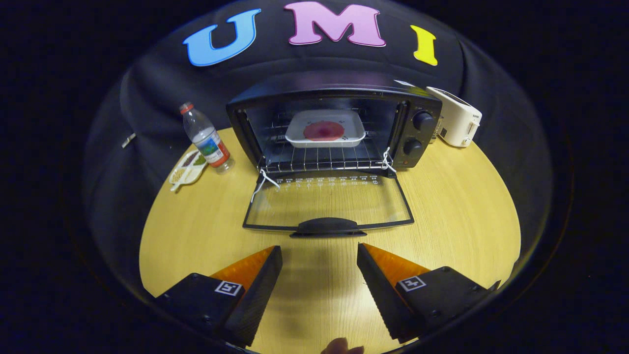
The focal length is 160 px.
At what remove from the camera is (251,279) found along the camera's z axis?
0.275 feet

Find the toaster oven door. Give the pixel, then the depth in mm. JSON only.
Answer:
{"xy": [328, 202], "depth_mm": 283}

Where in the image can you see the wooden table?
[457, 217]

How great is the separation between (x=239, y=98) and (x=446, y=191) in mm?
444

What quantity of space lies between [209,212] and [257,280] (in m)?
0.28

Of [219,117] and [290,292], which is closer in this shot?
[290,292]

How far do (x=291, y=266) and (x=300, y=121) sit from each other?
0.34m

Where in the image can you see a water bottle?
[206,138]

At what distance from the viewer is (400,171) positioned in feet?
1.05

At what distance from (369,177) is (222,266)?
0.34 m

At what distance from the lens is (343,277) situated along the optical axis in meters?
0.20

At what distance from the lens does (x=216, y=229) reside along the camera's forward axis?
25.8cm

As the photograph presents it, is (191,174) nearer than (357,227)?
No

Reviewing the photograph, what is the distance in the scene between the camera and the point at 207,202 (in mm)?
303

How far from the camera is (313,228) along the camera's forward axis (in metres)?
0.22

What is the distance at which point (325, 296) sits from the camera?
0.579 feet

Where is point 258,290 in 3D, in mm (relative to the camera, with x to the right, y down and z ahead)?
(-37, 75, 72)

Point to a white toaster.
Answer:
(456,117)

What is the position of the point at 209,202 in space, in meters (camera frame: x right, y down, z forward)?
(-0.248, 0.050, 0.302)

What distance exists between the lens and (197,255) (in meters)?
0.22

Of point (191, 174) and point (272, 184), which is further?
point (191, 174)
